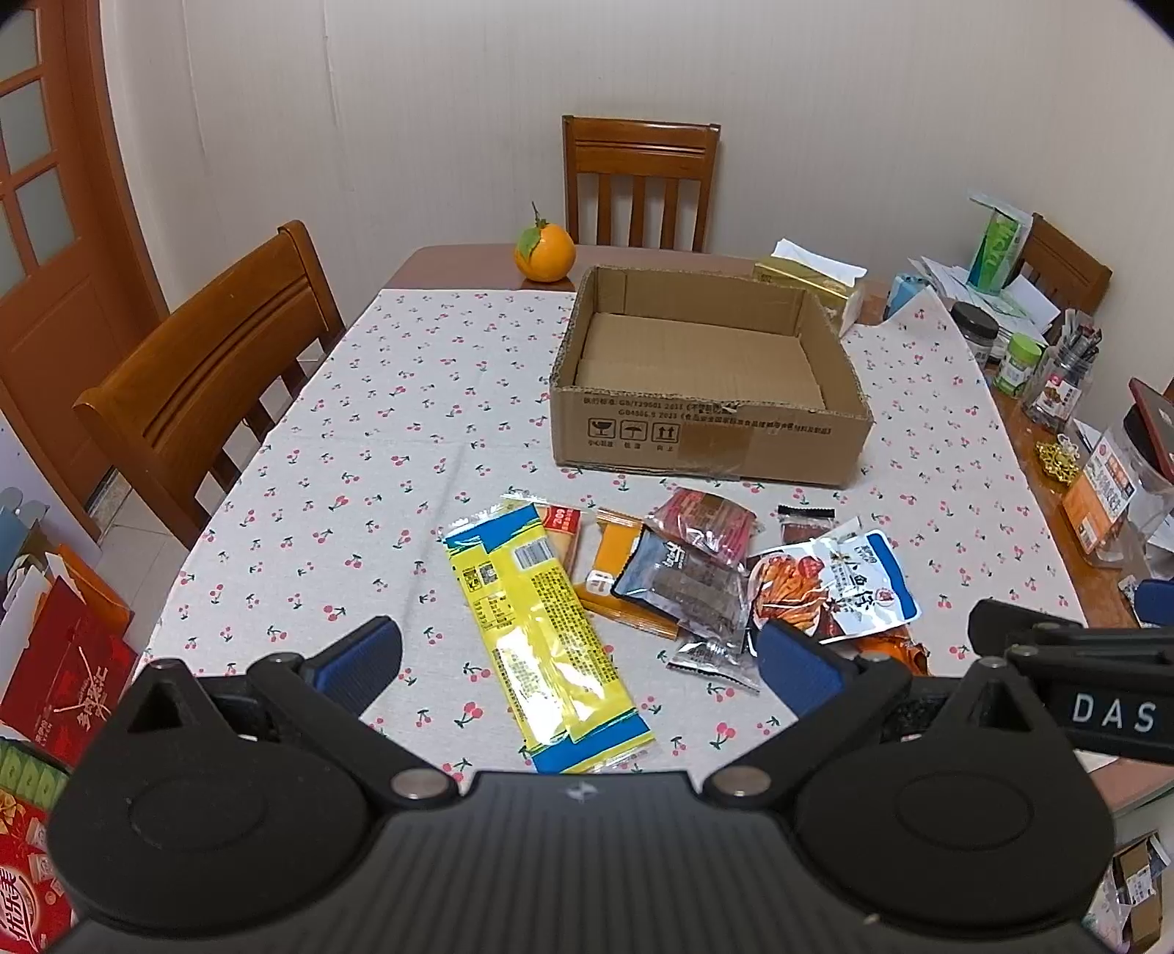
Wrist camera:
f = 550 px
Taking the top-left corner as the origin, which would have the maximum y pixel coordinate, the orange fruit @ (544, 253) or the long yellow packet @ (552, 664)?
a. the long yellow packet
b. the orange fruit
a
With fake shallow focus locked on the nearest part of the scene, which of the orange fruit @ (544, 253) or the long yellow packet @ (552, 664) would look crisper?
a. the long yellow packet
b. the orange fruit
a
If the true camera distance of the long yellow packet @ (552, 664) were mistakenly recorded as the distance of the orange fruit @ (544, 253), would the recorded value for the orange fruit @ (544, 253) be too low or too high?
a. too low
b. too high
a
